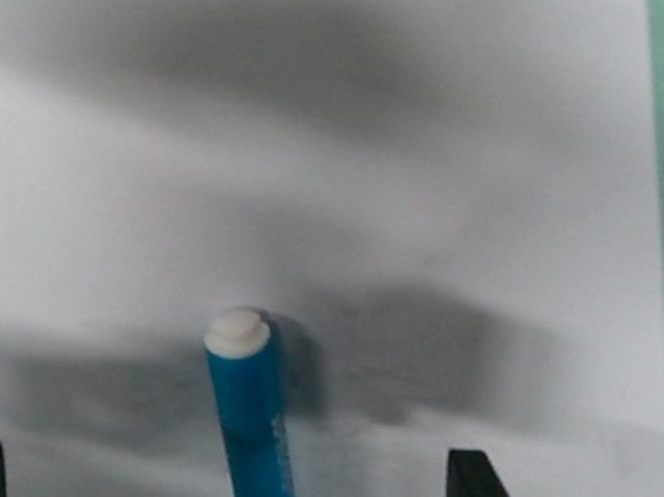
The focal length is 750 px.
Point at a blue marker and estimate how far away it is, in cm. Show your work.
Position in the image: (241, 344)
Opposite edges: (233, 488), (293, 479)
Size in the image = √((293 - 233)² + (488 - 479)²) = 61 px
Real size ≈ 1.5 cm
Depth = focal length × real size / size in the image = 750 × 1.5 / 61 = 18.4 cm
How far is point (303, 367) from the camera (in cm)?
18.6
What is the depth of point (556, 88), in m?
0.160
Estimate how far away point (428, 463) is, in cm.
19.3
